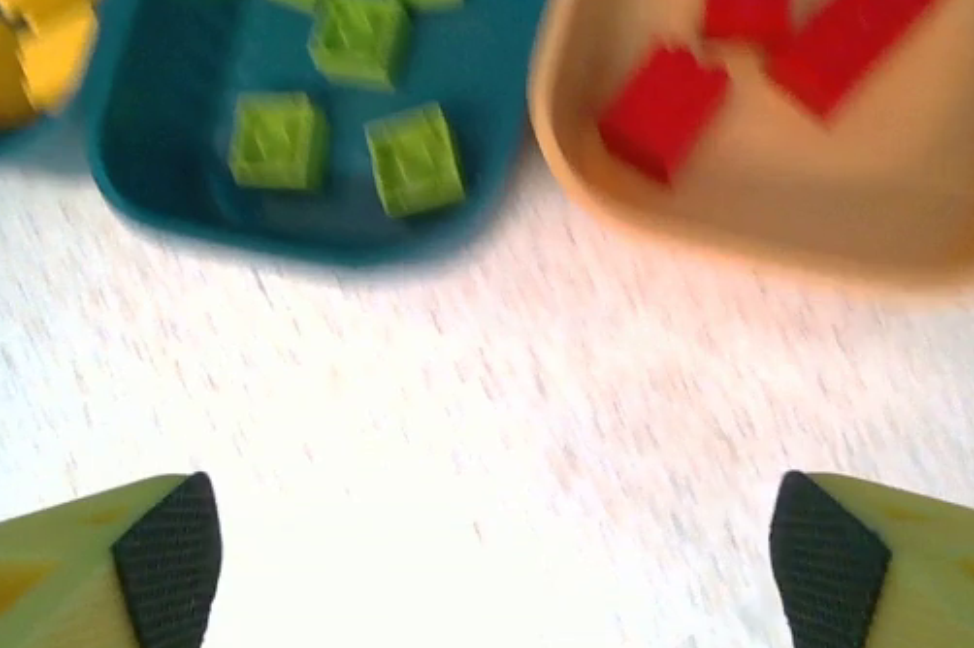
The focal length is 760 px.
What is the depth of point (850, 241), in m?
0.275
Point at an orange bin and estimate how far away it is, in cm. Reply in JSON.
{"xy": [943, 183], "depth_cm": 27.2}
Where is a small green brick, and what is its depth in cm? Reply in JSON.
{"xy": [418, 175], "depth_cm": 29.6}
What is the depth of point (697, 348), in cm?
28.2
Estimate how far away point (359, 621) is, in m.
0.286
